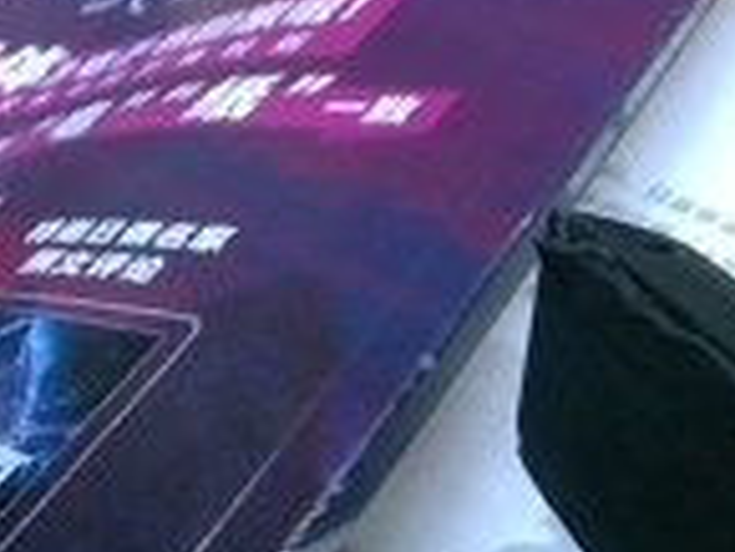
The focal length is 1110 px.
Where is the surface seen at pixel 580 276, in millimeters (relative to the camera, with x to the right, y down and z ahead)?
(16, 0, 94)

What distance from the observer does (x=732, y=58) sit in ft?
0.606

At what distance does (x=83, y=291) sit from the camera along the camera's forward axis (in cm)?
14.5

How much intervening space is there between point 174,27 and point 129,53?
0.033 feet

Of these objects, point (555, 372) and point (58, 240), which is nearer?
point (555, 372)

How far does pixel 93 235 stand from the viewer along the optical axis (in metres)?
0.156

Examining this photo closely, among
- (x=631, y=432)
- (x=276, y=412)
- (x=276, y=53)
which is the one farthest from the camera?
(x=276, y=53)

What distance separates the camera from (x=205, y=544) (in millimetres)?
111

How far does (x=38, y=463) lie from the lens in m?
0.124

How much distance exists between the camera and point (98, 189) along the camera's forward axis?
16.6cm

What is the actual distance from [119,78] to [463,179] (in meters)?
0.086

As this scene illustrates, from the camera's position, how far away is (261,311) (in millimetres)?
123

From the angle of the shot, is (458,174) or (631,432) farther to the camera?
(458,174)

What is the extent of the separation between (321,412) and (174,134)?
0.081m

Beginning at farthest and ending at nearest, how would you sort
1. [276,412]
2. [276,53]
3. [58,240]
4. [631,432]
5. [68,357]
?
[276,53] → [58,240] → [68,357] → [276,412] → [631,432]

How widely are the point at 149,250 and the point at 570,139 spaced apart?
0.180ft

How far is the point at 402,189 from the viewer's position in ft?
0.459

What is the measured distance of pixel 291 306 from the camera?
122mm

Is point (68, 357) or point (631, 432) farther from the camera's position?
point (68, 357)

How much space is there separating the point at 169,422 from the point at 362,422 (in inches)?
1.21

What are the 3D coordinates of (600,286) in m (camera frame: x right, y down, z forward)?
(0.017, 0.001, 0.091)

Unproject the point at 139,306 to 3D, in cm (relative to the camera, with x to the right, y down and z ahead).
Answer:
(-2.8, 0.4, 13.3)
